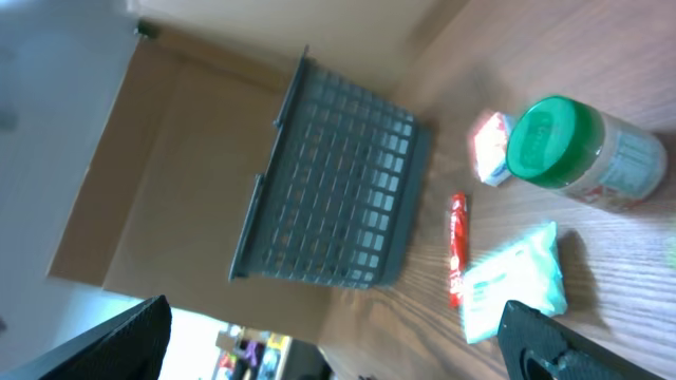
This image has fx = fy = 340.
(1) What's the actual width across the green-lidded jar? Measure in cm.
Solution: 6.1 centimeters
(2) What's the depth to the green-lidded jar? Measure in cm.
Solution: 22.7 centimeters
